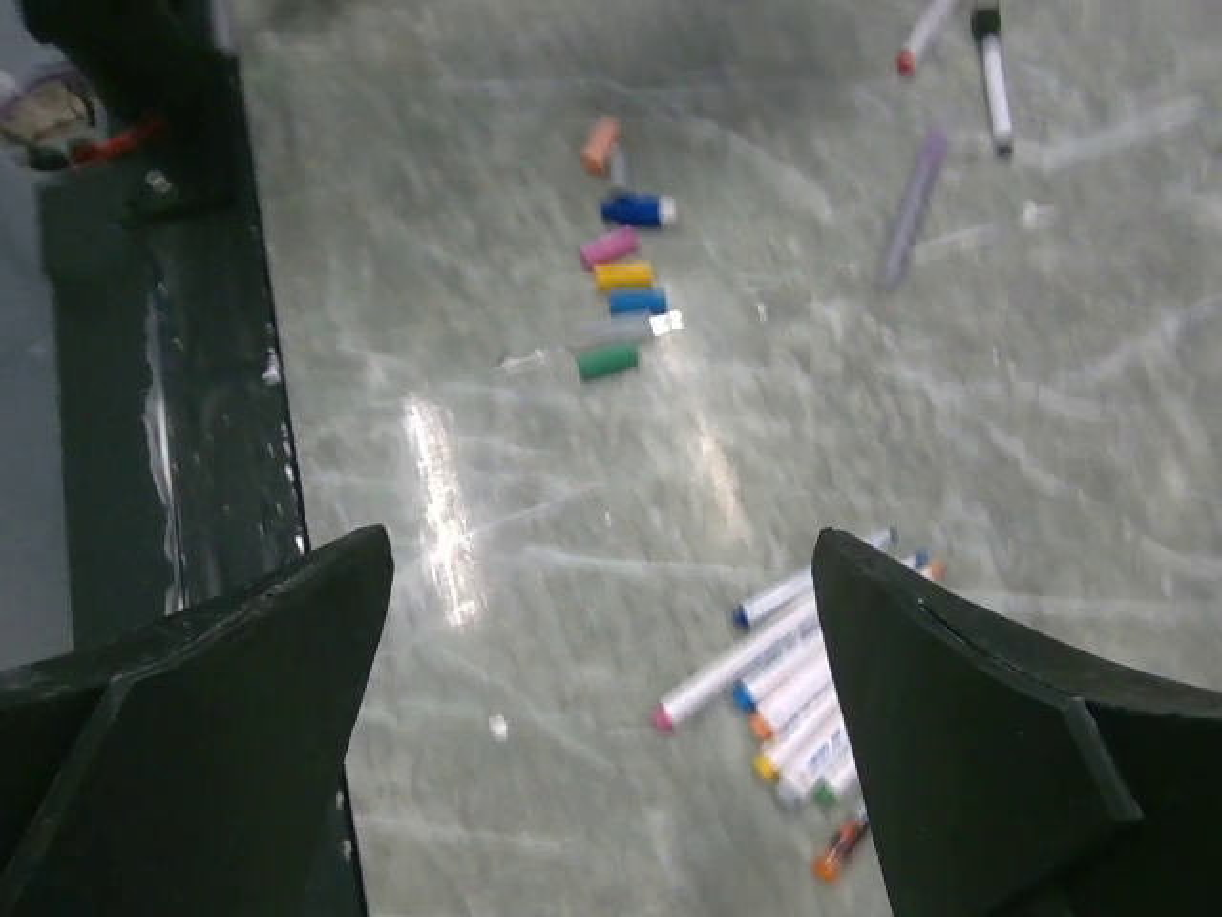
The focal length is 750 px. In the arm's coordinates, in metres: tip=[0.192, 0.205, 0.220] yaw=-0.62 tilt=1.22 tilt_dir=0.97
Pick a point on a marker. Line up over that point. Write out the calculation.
Marker: at (795, 625)
Spot straight below the gripper: (642, 646)
Error right in the picture ≈ 0.069 m
Error up in the picture ≈ 0.009 m
Picture right, in the arm's axes = (cos(yaw), sin(yaw)) = (cos(-0.62), sin(-0.62)) = (0.814, -0.581)
Picture up, in the arm's axes = (-sin(yaw), cos(yaw)) = (0.581, 0.814)
Move = error right * picture right + error up * picture up = 0.069 * (0.814, -0.581) + 0.009 * (0.581, 0.814) = (0.061, -0.033) m
New position = tip + move = (0.192, 0.205) + (0.061, -0.033) = (0.253, 0.172) m
Length of the move = sqrt(0.061^2 + (-0.033)^2) = 0.069 m
Lined up before the move (within 0.02 m)? 0.069 >= 0.02, so no
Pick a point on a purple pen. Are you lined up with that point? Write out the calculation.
Purple pen: at (930, 157)
Spot straight below the gripper: (642, 646)
Error right in the picture ≈ 0.162 m
Error up in the picture ≈ 0.264 m
Picture right, in the arm's axes = (cos(yaw), sin(yaw)) = (cos(-0.62), sin(-0.62)) = (0.814, -0.581)
Picture up, in the arm's axes = (-sin(yaw), cos(yaw)) = (0.581, 0.814)
Move = error right * picture right + error up * picture up = 0.162 * (0.814, -0.581) + 0.264 * (0.581, 0.814) = (0.285, 0.121) m
New position = tip + move = (0.192, 0.205) + (0.285, 0.121) = (0.477, 0.326) m
Length of the move = sqrt(0.285^2 + 0.121^2) = 0.310 m
Lined up (within 0.02 m)? 0.310 >= 0.02, so no
